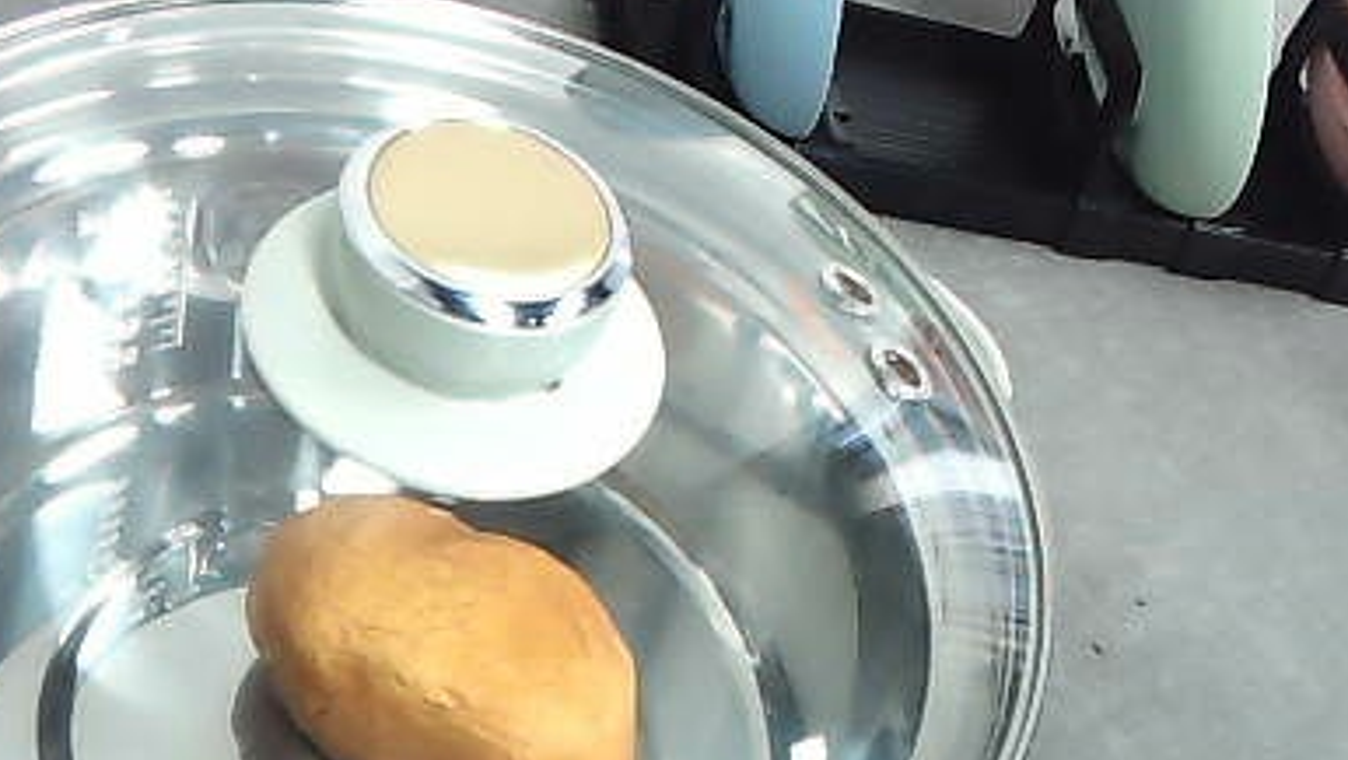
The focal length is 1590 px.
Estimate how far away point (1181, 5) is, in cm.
55.9
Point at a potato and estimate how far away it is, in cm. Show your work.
Location: (439, 653)
Endpoints: (252, 586), (634, 754)
Size in pixels = √((634 − 252)² + (754 − 586)²) = 417 px
Actual size ≈ 8.8 cm
Depth = focal length × actual size / size in pixels = 1590 × 8.8 / 417 = 33.6 cm
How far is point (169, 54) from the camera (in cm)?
32.5
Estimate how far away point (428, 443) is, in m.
0.251
